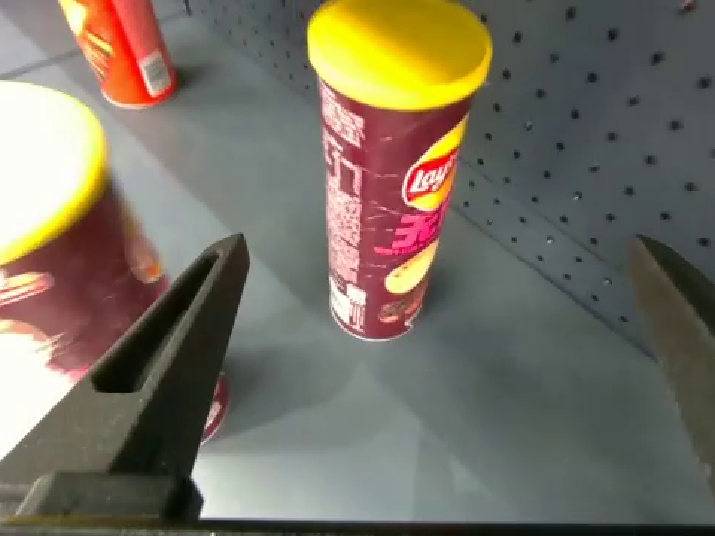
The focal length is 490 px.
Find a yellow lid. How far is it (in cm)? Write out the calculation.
Location: (399, 51)
Opposite edges: (309, 55), (490, 55)
Apparent size = 490 − 309 = 181 px
True size ≈ 6.6 cm
Depth = focal length × true size ÷ apparent size = 490 × 6.6 ÷ 181 = 17.9 cm
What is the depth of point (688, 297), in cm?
9.6
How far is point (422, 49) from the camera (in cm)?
17.8
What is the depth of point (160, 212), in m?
0.385
